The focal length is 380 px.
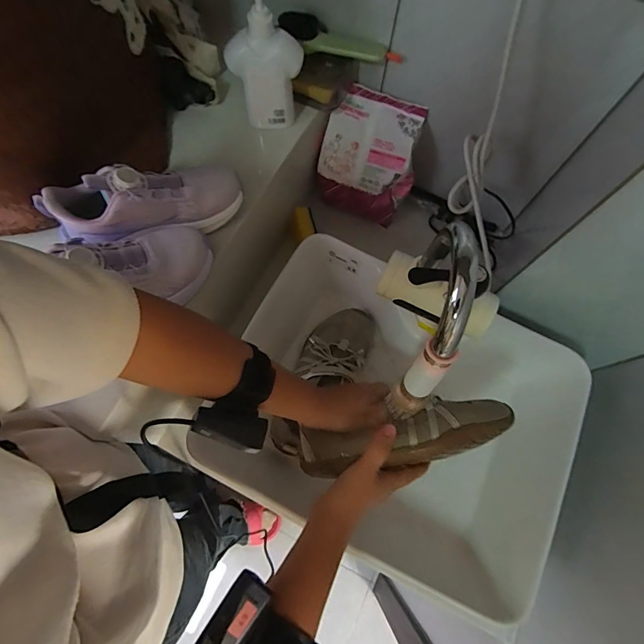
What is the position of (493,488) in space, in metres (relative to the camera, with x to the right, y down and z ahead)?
(0.254, 0.246, 0.569)

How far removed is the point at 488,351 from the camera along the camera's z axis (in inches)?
24.46

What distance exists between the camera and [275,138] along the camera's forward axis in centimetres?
59.8

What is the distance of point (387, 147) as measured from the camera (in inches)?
26.20

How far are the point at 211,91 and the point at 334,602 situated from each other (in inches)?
56.56

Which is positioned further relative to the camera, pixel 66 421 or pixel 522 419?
pixel 522 419

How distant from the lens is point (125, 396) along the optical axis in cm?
46.4

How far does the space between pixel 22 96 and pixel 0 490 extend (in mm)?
372

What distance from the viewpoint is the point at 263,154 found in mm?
585

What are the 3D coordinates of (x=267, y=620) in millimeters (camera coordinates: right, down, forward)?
(-47, 259, 335)

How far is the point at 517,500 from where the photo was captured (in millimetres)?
539

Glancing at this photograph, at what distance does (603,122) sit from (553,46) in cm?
12.2

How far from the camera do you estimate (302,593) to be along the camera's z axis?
0.350 metres

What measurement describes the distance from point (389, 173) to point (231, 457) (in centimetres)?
53.4

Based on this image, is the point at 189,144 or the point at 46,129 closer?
the point at 46,129

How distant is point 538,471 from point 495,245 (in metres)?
0.412

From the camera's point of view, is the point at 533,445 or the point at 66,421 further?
the point at 533,445

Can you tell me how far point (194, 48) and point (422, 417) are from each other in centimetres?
62.1

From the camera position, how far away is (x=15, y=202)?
1.429 ft

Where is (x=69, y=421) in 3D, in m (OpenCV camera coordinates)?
(-0.288, 0.113, 0.439)

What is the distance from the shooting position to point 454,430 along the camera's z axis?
0.408 metres

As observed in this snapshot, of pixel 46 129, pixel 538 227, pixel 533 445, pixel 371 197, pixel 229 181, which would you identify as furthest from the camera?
pixel 371 197

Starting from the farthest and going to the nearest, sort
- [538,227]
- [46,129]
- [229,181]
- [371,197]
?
1. [371,197]
2. [538,227]
3. [229,181]
4. [46,129]
